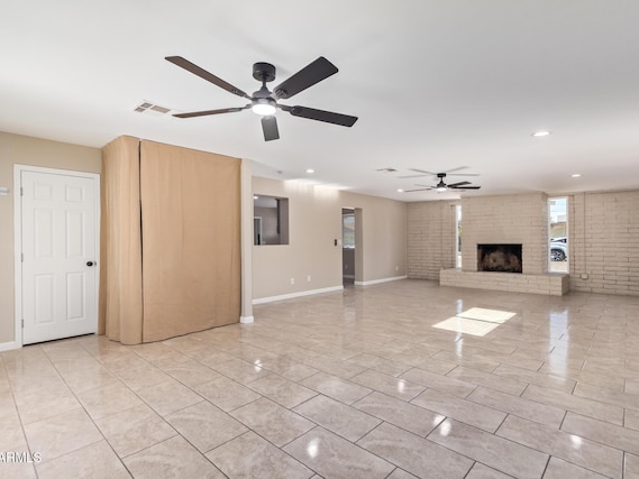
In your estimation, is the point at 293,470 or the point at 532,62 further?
the point at 532,62

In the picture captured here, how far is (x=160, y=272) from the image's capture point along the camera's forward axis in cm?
433

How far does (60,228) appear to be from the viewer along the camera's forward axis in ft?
14.2

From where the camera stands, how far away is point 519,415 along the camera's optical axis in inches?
96.8

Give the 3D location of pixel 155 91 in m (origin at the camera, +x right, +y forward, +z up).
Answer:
(-1.32, 2.81, 1.19)

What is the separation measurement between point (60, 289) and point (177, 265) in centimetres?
141

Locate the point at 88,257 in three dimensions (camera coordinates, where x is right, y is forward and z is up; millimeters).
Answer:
(-2979, 4515, -233)

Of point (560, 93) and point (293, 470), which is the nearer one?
point (293, 470)

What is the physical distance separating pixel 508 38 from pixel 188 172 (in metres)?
3.84

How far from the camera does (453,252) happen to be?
10.2 meters

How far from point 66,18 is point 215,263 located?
3.39m

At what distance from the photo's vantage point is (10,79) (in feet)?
8.63

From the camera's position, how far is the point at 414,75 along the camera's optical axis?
8.26 feet

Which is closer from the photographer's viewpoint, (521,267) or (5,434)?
(5,434)

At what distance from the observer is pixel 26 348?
4.03 metres

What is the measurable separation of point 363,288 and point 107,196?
5951 millimetres

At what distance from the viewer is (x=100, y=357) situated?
147 inches

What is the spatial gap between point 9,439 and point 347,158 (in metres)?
4.46

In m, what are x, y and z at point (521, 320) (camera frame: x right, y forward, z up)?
(3.09, 5.32, -1.24)

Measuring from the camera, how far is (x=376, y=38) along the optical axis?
2.06 meters

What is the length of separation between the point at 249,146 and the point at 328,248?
4198 millimetres

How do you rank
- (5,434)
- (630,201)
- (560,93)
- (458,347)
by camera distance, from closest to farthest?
(5,434)
(560,93)
(458,347)
(630,201)

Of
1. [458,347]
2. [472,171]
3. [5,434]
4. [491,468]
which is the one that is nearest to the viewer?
[491,468]
